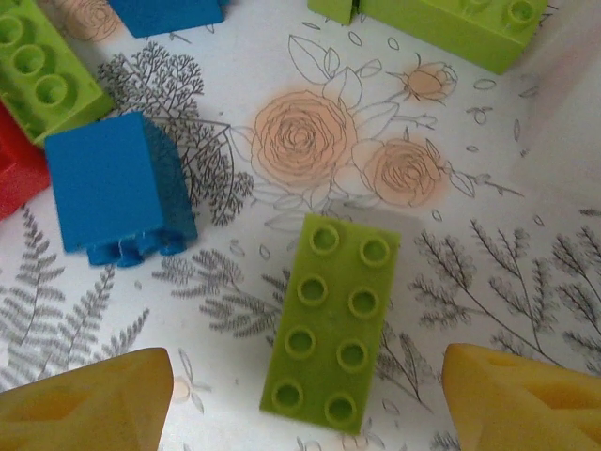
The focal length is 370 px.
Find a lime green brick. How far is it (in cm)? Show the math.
Location: (333, 323)
Opposite edges: (309, 421), (355, 224)
Size in pixels = √((355 - 309)² + (421 - 224)²) = 202 px
Actual size ≈ 6.1 cm
Distance = focal length × actual size / size in pixels = 370 × 6.1 / 202 = 11.2 cm
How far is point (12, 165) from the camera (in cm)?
12.1
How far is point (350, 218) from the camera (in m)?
0.138
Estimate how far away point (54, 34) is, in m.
0.138
